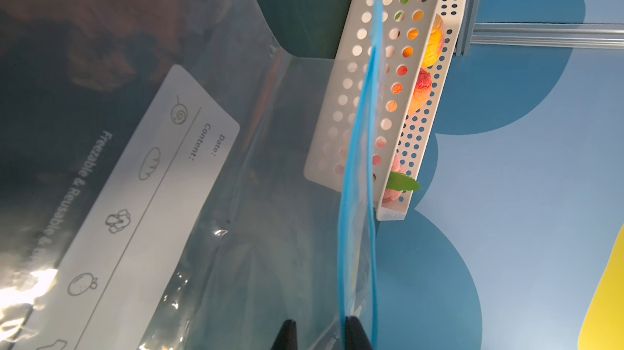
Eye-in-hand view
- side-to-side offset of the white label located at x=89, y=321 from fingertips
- 9.9 centimetres to the left or so.
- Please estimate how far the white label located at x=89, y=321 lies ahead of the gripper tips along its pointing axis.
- Roughly 0.6 centimetres.
